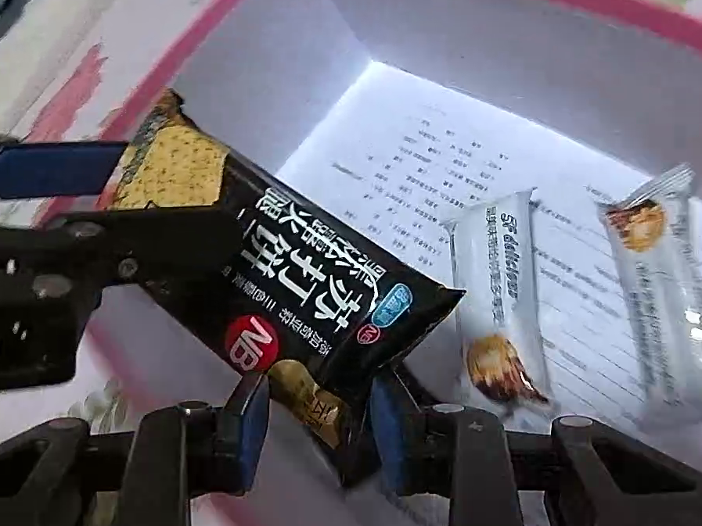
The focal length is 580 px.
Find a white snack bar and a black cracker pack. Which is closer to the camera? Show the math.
White snack bar: pixel (690, 376), depth: about 17.6 cm
Black cracker pack: pixel (312, 305), depth: about 14.9 cm
Compare the depths: 14.9 < 17.6
Answer: black cracker pack
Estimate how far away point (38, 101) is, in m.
0.547
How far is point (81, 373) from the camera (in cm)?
35.5
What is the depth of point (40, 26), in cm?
62.8
